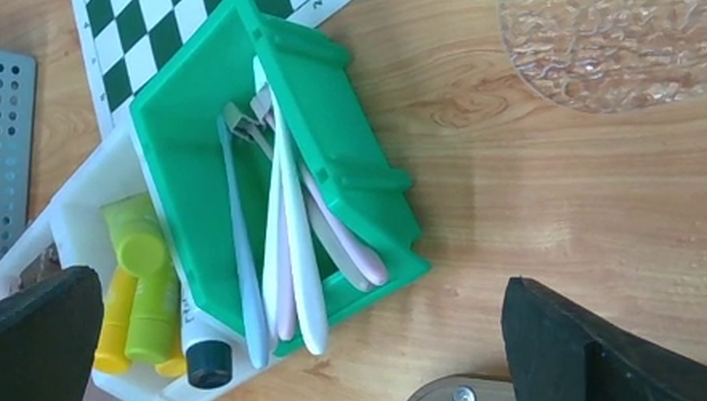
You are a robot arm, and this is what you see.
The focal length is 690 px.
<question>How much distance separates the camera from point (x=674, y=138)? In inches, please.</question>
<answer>12.2 in</answer>
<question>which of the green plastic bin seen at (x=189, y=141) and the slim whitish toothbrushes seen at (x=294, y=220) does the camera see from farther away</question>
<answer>the green plastic bin</answer>
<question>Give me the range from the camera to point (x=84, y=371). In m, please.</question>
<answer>0.136 m</answer>
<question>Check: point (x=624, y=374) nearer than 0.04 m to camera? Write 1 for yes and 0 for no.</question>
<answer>0</answer>
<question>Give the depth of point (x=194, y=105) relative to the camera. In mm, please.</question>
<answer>445 mm</answer>
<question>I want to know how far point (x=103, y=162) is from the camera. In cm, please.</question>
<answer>46.7 cm</answer>
